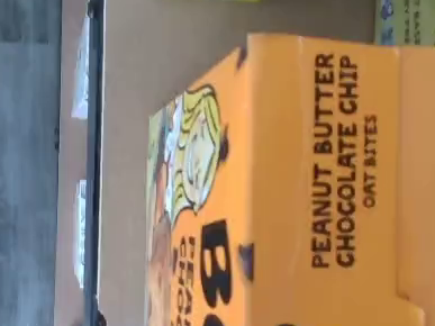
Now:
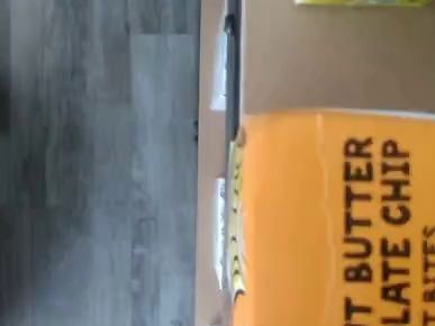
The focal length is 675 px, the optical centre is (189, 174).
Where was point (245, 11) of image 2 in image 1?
out of view
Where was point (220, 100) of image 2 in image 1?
[81, 106]
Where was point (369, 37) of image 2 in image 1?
[214, 24]
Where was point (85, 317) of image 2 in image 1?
out of view
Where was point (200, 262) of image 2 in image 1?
[60, 267]
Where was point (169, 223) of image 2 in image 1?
[28, 230]
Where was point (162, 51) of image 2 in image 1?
[22, 59]
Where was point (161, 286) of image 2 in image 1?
[19, 293]
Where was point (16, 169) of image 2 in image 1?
out of view
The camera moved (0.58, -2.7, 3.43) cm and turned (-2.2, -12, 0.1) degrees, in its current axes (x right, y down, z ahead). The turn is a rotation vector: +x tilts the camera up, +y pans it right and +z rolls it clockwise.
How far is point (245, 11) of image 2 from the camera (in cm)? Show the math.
Match in image 1: out of view, so can't triangulate
Estimated depth: about 26.1 cm
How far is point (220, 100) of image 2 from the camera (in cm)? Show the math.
Match in image 1: (81, 106)
Lens distortion: small
Corrected for the turn = (81, 106) rotated by (2.2, 12, -0.1) degrees = (223, 81)
Shift in y = 81 - 100 = -19 px
Pixels from centre = 81 - 174 = -93 px
Depth = (focal length * move down - pixels from centre * move ahead) / shift = (675 * (-2.7) - (-93) * 3.43) / (-19) = (-1822.5 - (-318.99)) / (-19) = -1503.51 / (-19) = 79.1 cm
